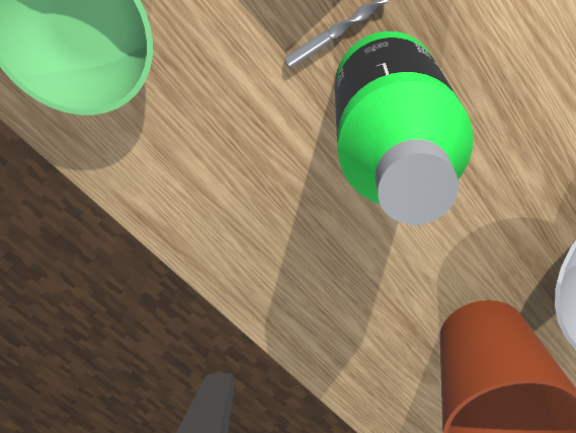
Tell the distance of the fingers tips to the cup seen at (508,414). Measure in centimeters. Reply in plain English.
The cup seen at (508,414) sits 30.7 cm from the gripper's fingertips.

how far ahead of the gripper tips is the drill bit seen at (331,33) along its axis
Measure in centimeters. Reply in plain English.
The approach-axis offset between the TCP and the drill bit seen at (331,33) is 22.5 cm.

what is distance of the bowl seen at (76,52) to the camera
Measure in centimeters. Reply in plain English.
The bowl seen at (76,52) appears at a camera distance of 30.3 cm.

